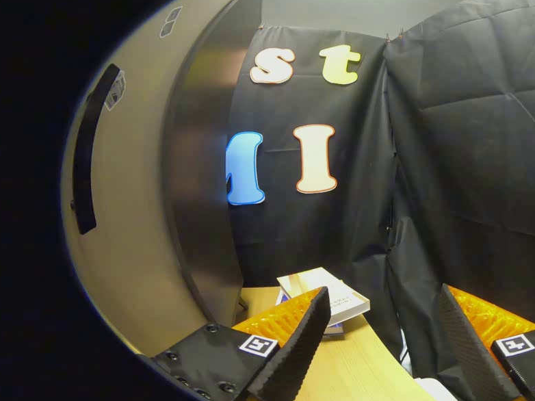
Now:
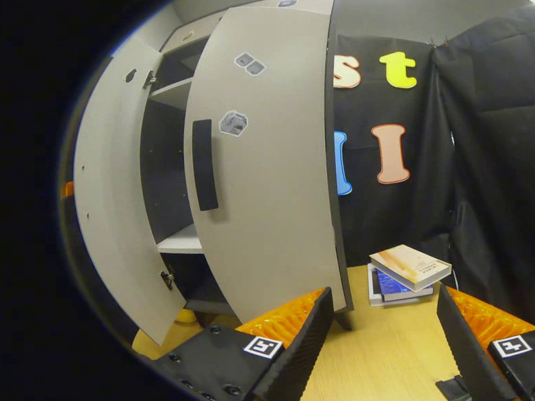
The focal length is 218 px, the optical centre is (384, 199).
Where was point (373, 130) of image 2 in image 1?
[296, 131]
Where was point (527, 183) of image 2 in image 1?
[477, 197]
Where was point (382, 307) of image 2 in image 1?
hidden
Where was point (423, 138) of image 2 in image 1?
[359, 142]
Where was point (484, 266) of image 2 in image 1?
[426, 294]
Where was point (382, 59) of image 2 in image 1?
[322, 52]
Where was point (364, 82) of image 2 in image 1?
[296, 77]
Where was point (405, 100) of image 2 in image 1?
[340, 97]
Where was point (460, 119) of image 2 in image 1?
[402, 118]
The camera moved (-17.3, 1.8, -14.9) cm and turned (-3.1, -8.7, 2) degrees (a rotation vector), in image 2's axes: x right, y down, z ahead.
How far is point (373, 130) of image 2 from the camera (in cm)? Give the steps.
Match in image 1: (296, 131)
Lens distortion: too large to triangulate
Depth by eye ≈ 88.8 cm
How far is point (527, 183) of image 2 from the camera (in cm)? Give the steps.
Match in image 1: (477, 197)
Lens distortion: too large to triangulate
Depth by eye ≈ 63.6 cm
